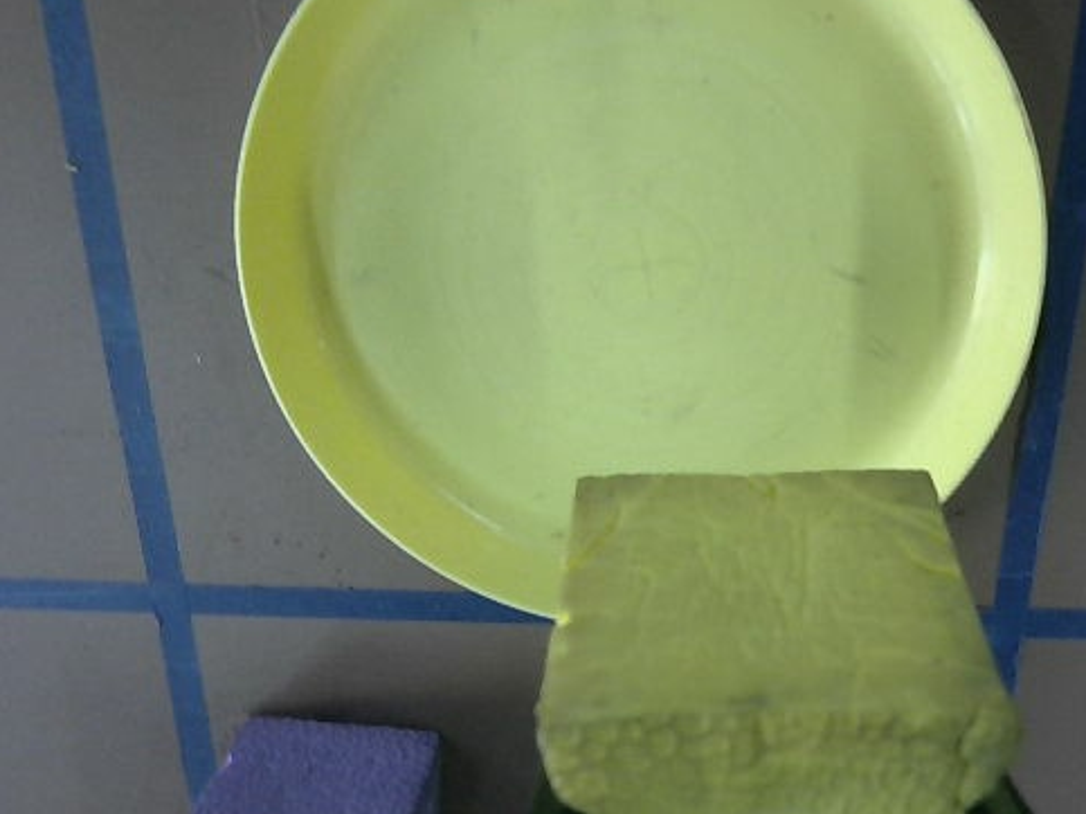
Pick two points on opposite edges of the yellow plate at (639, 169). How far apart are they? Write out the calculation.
Actual span ≈ 18.0 cm
Edge pixels: (247, 316), (1011, 86)
Span in pixels = √((1011 - 247)² + (316 - 86)²) = 798 px
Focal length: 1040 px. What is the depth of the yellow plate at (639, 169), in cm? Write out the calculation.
Distance = focal length × actual span / span in pixels = 1040 × 18.0 / 798 = 23.5 cm
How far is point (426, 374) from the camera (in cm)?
26.4
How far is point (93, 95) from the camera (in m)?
0.24
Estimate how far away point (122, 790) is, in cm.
32.0
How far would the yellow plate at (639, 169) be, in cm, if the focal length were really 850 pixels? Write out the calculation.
Distance = focal length × actual span / span in pixels = 850 × 18.0 / 798 = 19.2 cm
